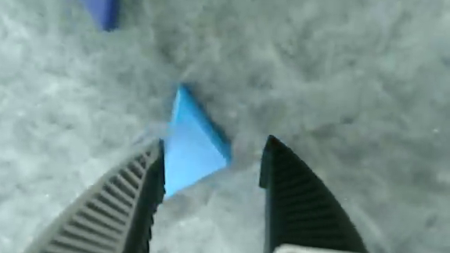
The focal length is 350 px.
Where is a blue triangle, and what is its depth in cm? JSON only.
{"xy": [196, 152], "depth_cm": 12.7}
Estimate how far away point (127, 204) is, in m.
0.095
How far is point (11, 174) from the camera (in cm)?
14.1
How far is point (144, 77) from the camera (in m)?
0.124
